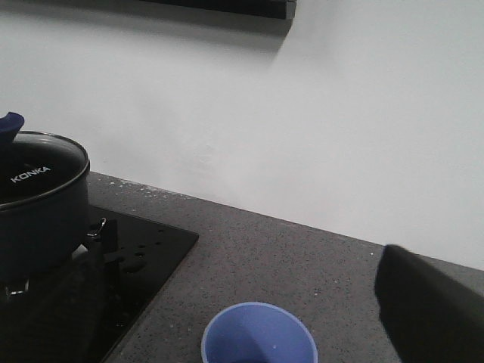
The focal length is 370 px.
> With the pot near column 44, row 166 as the reference, is the pale blue cup to its left or right in the image? Return JSON.
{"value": "right"}
> For reaching the pot near column 44, row 166, does the pale blue cup go up or down in the picture? Return JSON.
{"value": "up"}
> After the gripper moves 33 cm in its pointing direction, are the fingertips beyond the point level with the pale blue cup? Return JSON.
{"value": true}
